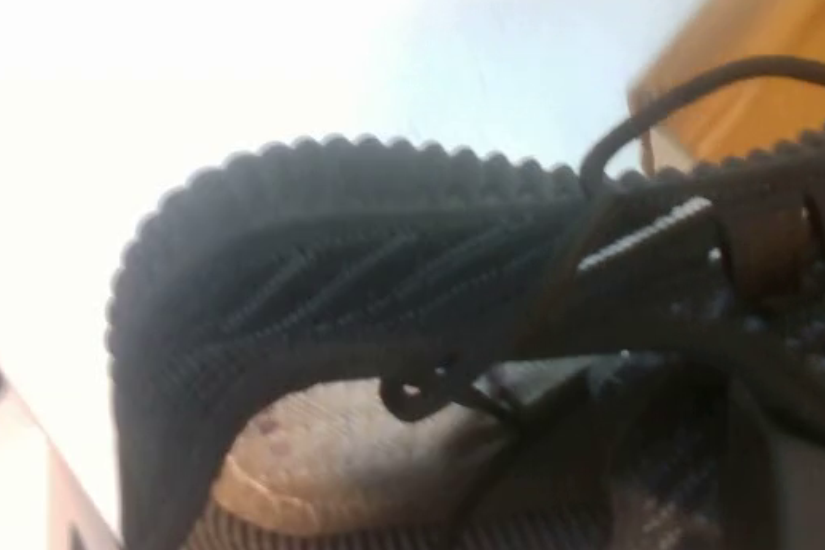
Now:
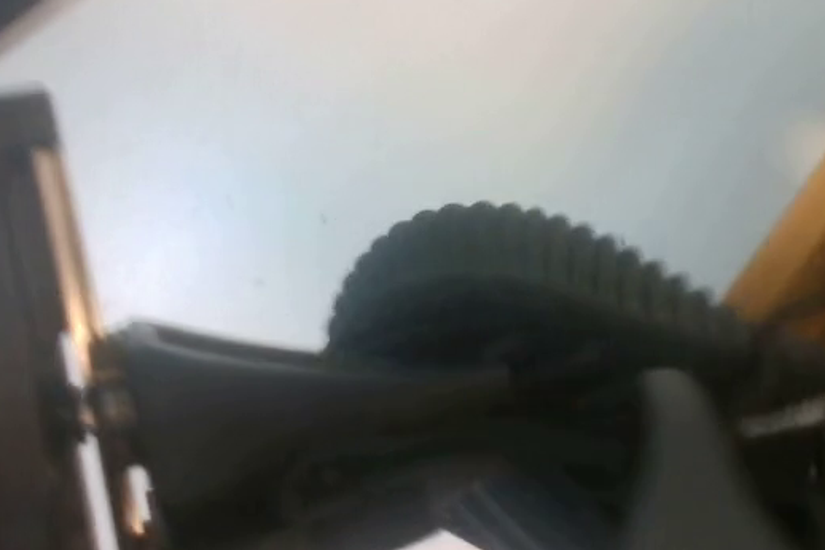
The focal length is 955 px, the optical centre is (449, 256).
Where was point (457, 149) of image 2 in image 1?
out of view
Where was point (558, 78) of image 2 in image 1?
out of view
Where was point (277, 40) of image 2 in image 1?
out of view
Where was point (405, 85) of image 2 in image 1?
out of view
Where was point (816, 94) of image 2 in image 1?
out of view
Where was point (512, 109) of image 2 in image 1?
out of view
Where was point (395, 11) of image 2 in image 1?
out of view
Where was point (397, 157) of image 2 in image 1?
out of view
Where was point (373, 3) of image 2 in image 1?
out of view
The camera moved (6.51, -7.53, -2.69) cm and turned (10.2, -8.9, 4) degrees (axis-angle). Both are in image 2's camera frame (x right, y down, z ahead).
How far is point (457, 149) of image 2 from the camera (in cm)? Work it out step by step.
Match in image 1: out of view, so can't triangulate
Depth ≈ 51.4 cm
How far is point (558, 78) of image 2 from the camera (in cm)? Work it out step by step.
Match in image 1: out of view, so can't triangulate
Depth ≈ 50.3 cm
